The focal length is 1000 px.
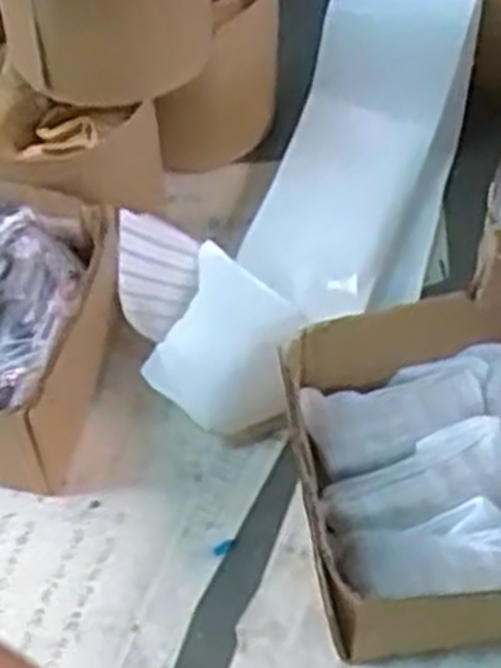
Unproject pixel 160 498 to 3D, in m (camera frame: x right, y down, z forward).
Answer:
(-0.051, 0.094, 0.561)

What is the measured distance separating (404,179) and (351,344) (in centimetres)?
17.5

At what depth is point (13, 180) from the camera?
1.863ft

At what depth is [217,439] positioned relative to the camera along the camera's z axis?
0.578 meters

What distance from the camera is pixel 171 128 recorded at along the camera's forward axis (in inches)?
25.83

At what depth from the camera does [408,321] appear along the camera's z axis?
522mm

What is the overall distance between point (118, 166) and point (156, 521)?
0.207 m

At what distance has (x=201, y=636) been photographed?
0.509 m

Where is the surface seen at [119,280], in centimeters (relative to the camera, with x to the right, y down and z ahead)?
(-7.6, -2.9, 58.9)

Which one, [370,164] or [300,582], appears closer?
[300,582]

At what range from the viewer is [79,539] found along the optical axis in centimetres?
54.2

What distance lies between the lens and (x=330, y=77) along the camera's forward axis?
65.7 centimetres

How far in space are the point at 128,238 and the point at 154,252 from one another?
0.021m

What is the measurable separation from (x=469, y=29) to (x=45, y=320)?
31.0 cm

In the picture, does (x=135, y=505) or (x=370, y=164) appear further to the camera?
(x=370, y=164)

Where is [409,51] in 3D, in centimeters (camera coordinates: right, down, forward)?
(9.4, -16.5, 64.2)

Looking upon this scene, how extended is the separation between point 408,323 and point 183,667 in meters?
0.212

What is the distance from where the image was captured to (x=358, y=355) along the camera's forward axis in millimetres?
532

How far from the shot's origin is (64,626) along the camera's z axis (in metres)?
0.519

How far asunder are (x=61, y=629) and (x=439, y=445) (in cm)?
22.4
